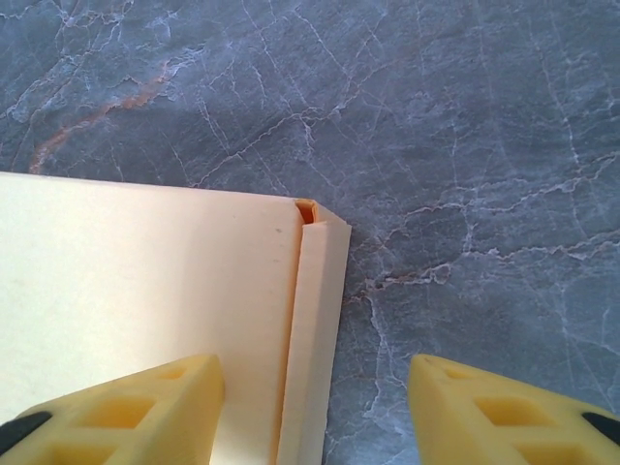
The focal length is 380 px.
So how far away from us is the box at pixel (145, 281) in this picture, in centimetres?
10.1

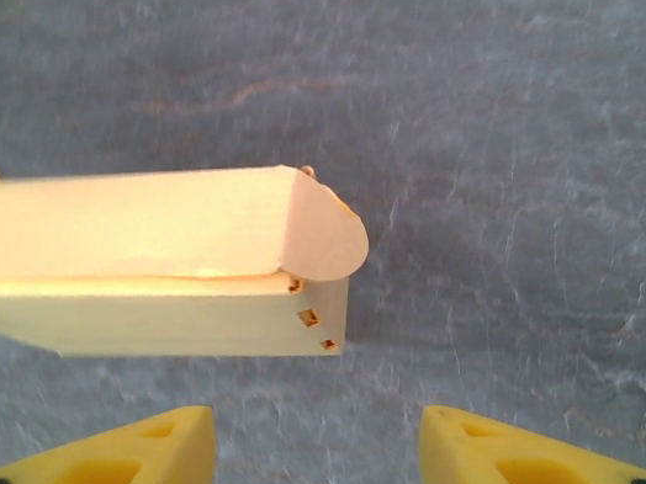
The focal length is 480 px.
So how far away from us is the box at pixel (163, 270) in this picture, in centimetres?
13.6

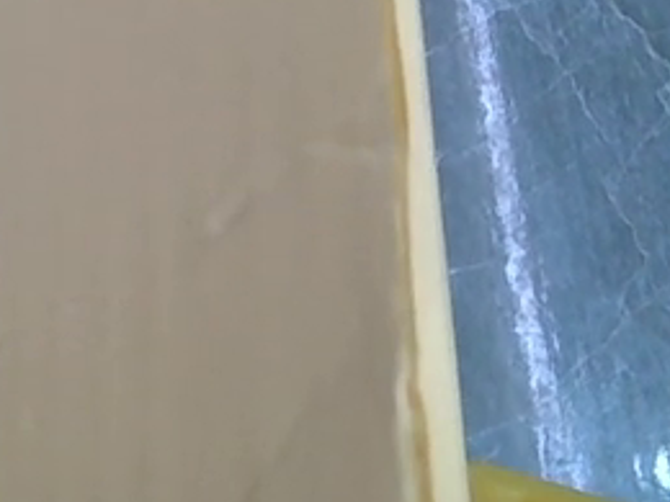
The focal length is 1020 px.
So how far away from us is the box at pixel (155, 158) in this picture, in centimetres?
7.2

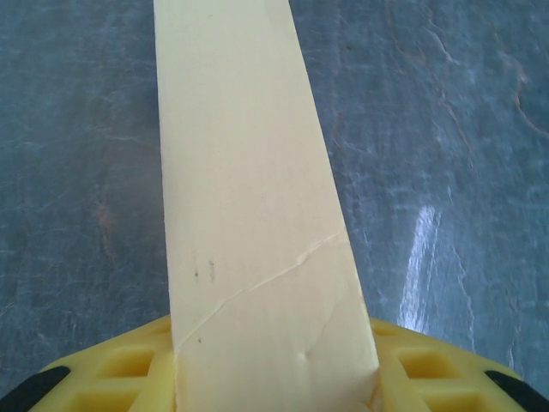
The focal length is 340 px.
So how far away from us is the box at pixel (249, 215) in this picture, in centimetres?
7.6

